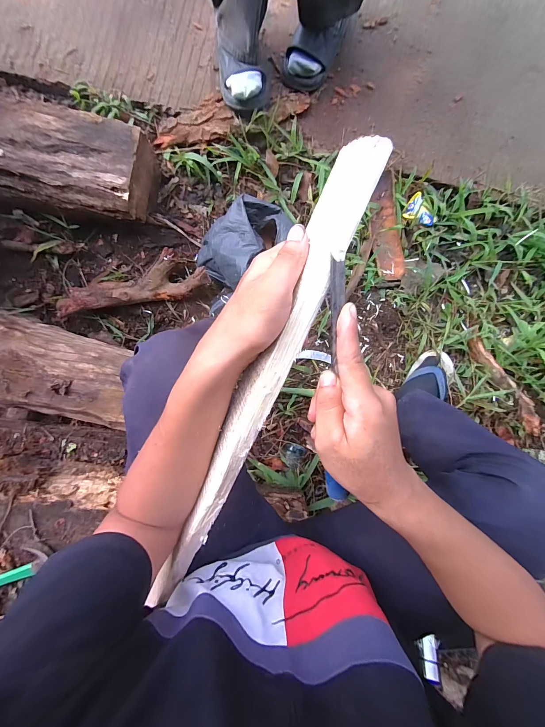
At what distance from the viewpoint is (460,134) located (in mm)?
812

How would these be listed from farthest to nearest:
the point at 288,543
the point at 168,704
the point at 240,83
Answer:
the point at 240,83
the point at 288,543
the point at 168,704

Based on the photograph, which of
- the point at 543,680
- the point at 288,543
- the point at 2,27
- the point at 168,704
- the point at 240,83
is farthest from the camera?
the point at 2,27

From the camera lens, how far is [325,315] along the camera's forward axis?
2.421ft

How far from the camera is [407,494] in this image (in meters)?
0.23

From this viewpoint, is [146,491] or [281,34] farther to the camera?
[281,34]

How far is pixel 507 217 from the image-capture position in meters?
0.79

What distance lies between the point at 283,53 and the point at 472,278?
32.16 inches

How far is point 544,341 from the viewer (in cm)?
83.9

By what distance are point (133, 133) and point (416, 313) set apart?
31.78 inches

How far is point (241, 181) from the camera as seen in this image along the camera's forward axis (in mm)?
833

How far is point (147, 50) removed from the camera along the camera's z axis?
0.78 m

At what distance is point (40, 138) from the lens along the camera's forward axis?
643mm

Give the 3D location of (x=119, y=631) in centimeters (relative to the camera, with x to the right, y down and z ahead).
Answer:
(-10.9, 19.0, 20.8)

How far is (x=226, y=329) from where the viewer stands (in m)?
0.22

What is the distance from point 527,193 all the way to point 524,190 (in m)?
0.01

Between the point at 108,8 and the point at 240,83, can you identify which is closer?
the point at 240,83

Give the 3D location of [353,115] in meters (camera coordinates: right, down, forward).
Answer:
(0.221, -0.680, 0.803)

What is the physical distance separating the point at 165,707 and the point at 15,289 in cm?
94.1

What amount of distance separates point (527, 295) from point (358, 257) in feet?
1.74

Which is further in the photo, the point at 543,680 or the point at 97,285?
the point at 97,285

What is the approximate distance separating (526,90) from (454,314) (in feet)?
2.28

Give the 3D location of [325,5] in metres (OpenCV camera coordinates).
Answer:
(0.125, -0.838, 0.687)
